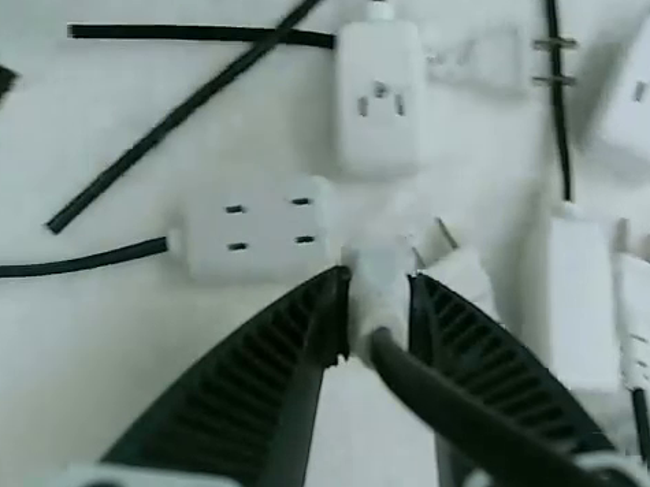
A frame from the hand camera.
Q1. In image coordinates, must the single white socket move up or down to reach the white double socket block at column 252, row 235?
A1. down

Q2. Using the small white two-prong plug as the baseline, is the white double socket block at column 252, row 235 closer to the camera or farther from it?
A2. farther

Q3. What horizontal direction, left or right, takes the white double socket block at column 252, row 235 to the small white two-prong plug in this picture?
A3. right

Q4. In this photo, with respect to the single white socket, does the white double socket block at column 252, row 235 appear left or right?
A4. left

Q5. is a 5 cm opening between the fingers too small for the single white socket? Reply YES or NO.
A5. NO

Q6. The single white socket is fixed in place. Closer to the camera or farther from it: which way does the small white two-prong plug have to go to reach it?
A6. farther

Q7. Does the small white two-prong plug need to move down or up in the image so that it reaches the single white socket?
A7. up

